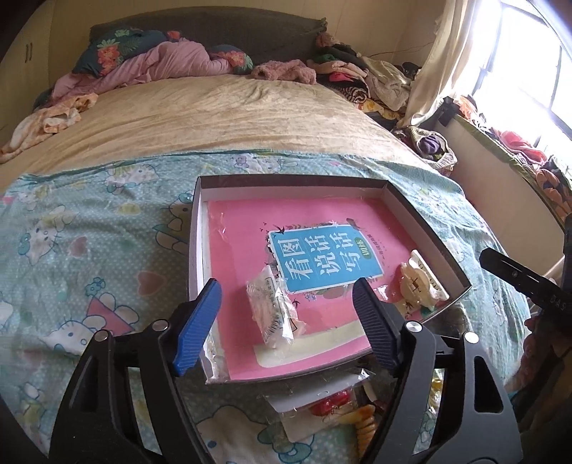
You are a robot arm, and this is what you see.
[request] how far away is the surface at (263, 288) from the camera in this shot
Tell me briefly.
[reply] The distance from the camera to the surface at (263, 288) is 18.0 cm.
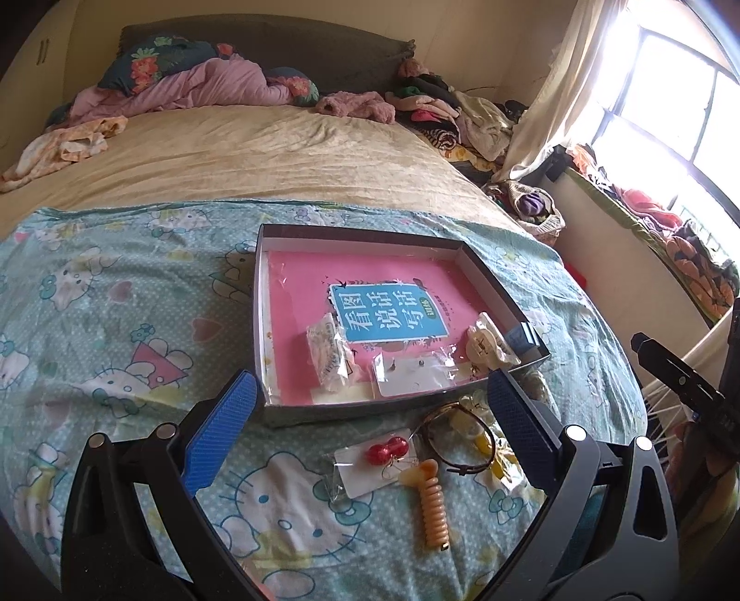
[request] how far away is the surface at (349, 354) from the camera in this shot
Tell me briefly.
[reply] The distance from the camera to the surface at (349, 354) is 23.1 cm.
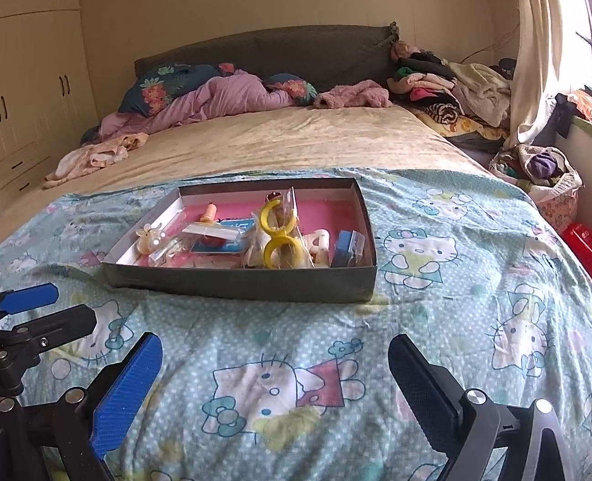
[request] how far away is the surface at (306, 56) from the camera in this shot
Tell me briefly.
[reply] The distance from the camera to the surface at (306, 56) is 174.0 cm.
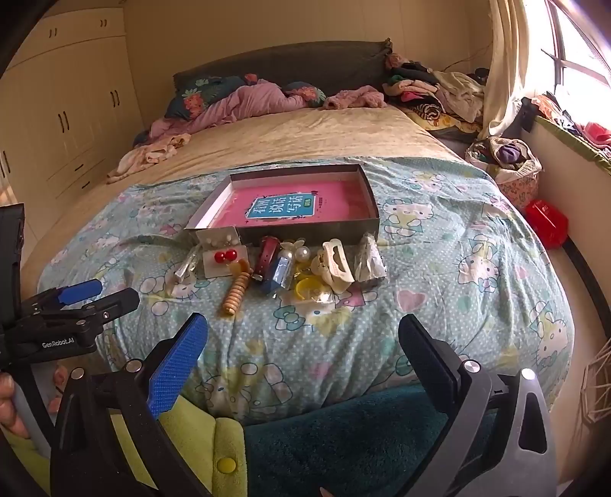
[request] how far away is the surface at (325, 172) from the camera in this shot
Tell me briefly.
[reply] The distance from the camera to the surface at (325, 172) is 49.6 cm.
